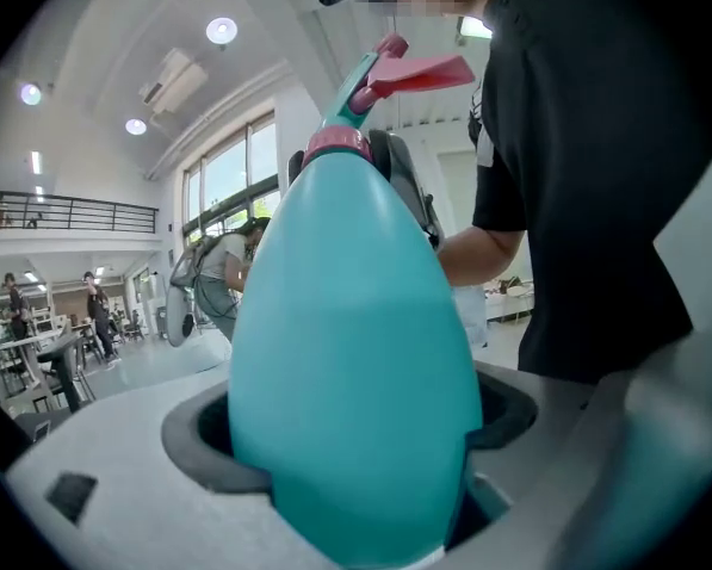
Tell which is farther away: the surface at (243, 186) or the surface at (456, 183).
surface at (243, 186)
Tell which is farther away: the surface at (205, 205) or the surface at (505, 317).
surface at (205, 205)
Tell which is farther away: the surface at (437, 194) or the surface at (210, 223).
surface at (210, 223)
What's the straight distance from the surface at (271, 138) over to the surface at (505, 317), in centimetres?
511
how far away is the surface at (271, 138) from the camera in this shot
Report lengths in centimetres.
277
